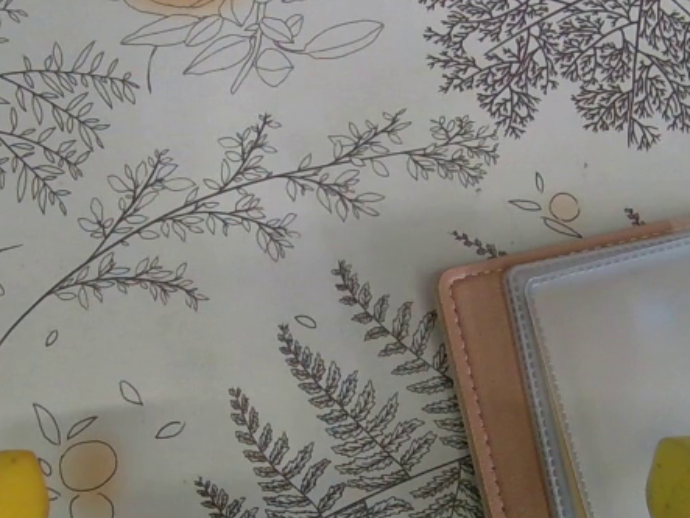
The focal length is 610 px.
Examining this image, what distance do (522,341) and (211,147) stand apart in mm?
86

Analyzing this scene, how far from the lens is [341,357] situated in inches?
5.52

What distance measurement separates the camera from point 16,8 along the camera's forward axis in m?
0.15

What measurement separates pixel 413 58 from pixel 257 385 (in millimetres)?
88

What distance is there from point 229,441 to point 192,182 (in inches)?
2.38

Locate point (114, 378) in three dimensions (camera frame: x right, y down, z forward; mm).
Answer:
(-52, 27, 137)

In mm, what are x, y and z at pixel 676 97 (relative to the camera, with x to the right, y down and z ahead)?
(84, -41, 153)

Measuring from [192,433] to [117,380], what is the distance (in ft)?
0.07

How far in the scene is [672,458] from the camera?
0.291 feet

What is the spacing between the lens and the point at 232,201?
143mm

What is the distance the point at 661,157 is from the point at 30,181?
15.3 centimetres

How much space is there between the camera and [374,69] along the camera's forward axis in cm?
15.0

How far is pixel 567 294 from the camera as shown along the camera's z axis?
0.14 metres

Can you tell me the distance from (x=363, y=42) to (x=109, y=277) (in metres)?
0.08

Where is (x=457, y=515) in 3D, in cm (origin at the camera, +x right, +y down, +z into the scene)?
(2.5, 5.8, 13.7)

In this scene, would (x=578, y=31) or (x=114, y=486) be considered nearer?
(x=114, y=486)

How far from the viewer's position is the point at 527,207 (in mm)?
147

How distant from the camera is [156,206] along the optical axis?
0.14 metres

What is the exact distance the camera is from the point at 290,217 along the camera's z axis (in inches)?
5.66
